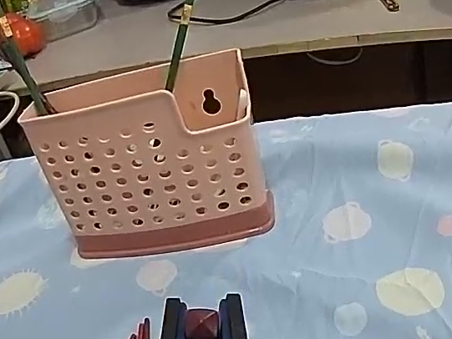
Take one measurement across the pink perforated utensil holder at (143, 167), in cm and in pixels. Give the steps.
True size ~ 16.1 cm
Edge pixels: (127, 73), (166, 251)
Size in pixels = sqrt((166 - 127)**2 + (251 - 73)**2) = 182 px
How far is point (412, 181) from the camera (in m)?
0.436
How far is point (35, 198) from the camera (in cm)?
56.5
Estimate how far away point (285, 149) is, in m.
0.502
